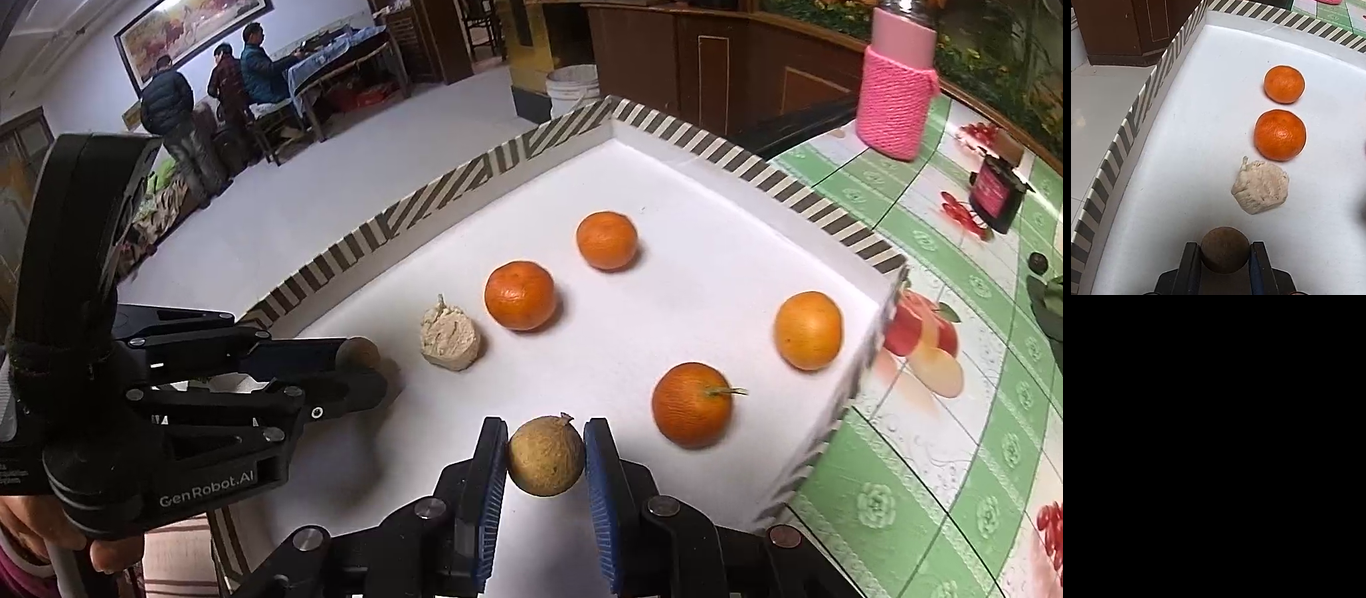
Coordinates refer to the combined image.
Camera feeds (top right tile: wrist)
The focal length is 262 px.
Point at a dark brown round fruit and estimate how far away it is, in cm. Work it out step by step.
Pixel: (1225, 256)
Edge pixels: (1201, 250), (1250, 250)
Size in pixels = 1250 - 1201 = 49 px
Actual size: about 2.2 cm
Depth = focal length * actual size / size in pixels = 262 * 2.2 / 49 = 11.8 cm
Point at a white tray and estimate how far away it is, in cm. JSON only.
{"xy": [1330, 45], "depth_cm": 23.0}
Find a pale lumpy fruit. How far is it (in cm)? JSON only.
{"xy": [1260, 187], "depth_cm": 13.6}
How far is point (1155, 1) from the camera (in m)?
1.096
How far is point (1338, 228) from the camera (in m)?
0.147
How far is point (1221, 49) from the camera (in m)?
0.218
